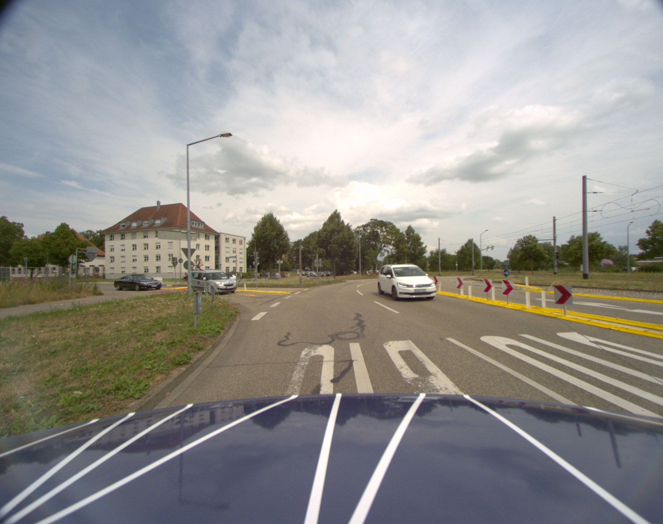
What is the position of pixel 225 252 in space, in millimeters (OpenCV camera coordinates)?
(-28987, -2546, 69289)

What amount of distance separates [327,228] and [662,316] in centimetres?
3799

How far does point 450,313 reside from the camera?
7707 millimetres

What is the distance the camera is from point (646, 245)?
46611 millimetres

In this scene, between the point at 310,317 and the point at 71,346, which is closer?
the point at 71,346

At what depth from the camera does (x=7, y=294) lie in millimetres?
13009

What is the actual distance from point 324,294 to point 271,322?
8183mm

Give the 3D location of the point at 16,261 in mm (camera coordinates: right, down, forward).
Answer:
(-68314, -6, 56265)

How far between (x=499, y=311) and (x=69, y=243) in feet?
221

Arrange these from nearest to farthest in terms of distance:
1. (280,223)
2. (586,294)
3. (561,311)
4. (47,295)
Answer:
(561,311) < (586,294) < (47,295) < (280,223)

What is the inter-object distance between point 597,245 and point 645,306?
61.1 metres

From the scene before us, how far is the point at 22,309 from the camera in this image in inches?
484

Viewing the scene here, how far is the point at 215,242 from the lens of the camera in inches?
2599

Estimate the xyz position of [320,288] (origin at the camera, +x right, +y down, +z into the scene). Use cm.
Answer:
(-94, 232, 2180)

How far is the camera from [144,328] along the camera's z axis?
285 inches

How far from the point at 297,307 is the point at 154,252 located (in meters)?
61.4

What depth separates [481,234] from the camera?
186 feet

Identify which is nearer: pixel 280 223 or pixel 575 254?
pixel 280 223

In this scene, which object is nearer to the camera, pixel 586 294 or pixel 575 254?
pixel 586 294

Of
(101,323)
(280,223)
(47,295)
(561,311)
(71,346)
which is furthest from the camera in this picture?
(280,223)

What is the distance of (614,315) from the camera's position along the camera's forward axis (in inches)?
255

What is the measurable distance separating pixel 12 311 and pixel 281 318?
13.1 metres

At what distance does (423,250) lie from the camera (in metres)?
52.7
